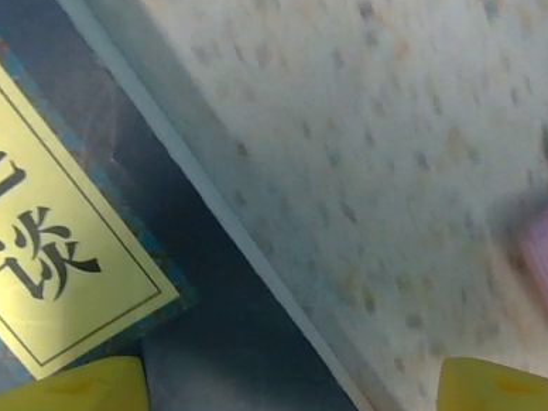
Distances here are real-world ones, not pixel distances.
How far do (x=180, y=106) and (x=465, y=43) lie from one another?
1.86 inches

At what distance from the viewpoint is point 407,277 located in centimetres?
9.8

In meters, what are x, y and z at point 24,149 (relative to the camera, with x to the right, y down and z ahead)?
(-0.041, -0.009, 0.091)

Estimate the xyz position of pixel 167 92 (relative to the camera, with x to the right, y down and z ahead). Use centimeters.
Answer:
(-1.7, -1.8, 8.9)

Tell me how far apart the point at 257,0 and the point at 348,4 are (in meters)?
0.014

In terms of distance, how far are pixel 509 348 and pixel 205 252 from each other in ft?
0.191

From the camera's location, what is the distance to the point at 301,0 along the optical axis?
0.085 meters

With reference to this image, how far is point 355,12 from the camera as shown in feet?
0.281

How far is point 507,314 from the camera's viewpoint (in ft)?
0.327

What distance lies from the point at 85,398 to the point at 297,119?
2.05 inches

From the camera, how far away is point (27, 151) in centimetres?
9.2

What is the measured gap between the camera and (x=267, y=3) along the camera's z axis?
0.086 metres

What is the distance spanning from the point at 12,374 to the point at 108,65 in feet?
0.195

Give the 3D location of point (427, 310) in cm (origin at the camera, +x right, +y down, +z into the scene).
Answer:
(2.8, 1.9, 10.0)

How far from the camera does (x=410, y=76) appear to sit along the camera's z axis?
0.290ft

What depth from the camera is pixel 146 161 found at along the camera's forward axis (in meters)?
0.092

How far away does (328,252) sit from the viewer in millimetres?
97

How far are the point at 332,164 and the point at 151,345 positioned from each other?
0.046 metres
